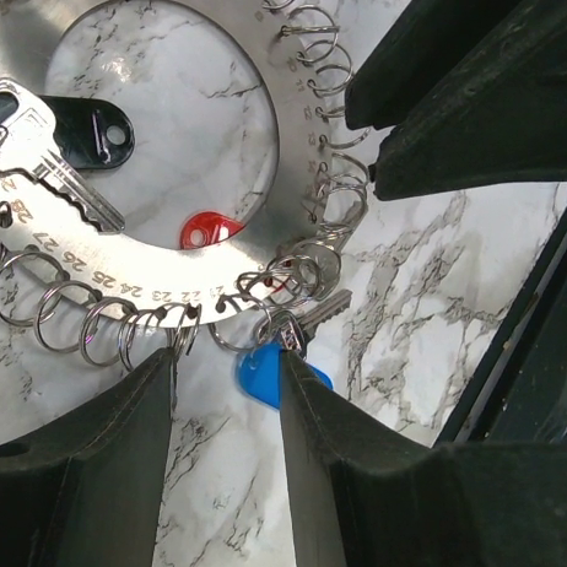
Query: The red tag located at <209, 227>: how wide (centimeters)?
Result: 1.2 cm
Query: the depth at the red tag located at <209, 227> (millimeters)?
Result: 176 mm
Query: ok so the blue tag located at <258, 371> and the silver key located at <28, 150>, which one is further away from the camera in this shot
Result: the blue tag
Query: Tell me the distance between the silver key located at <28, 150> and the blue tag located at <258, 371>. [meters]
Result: 0.109 m
